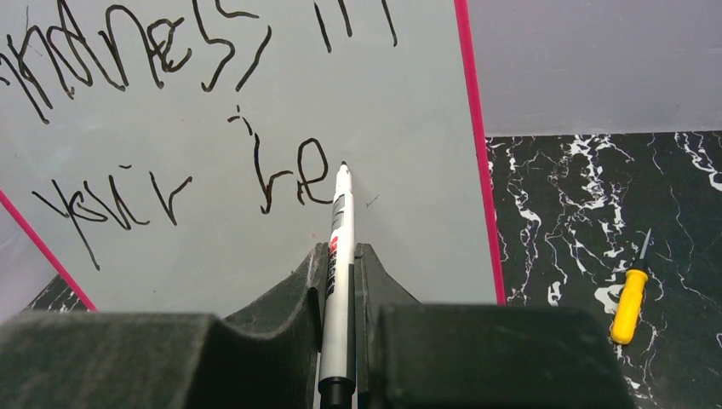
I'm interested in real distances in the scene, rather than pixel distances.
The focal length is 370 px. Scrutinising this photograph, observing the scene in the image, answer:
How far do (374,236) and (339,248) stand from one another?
3.61 inches

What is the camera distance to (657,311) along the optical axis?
363 millimetres

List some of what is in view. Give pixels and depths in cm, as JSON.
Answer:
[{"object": "yellow handle", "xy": [628, 302], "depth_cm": 36.4}]

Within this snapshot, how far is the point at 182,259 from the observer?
0.815 ft

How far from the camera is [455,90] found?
0.184 m

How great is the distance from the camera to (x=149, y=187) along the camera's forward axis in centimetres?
22.4

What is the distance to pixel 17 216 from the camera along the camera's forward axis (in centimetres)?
23.8

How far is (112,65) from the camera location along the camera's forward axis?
0.191m

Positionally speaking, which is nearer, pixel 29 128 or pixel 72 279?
pixel 29 128

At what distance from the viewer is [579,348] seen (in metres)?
0.032

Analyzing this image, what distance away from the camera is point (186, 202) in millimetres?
227

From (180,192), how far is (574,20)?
0.521 meters

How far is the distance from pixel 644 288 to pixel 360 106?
378 millimetres

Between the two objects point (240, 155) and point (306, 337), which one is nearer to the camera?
point (306, 337)

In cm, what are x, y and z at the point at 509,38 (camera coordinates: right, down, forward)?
(21.0, -23.9, 51.9)

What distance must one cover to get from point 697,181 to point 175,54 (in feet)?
1.903

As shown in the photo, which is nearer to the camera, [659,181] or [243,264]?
[243,264]

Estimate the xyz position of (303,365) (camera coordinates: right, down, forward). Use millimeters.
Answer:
(-12, 33, 76)
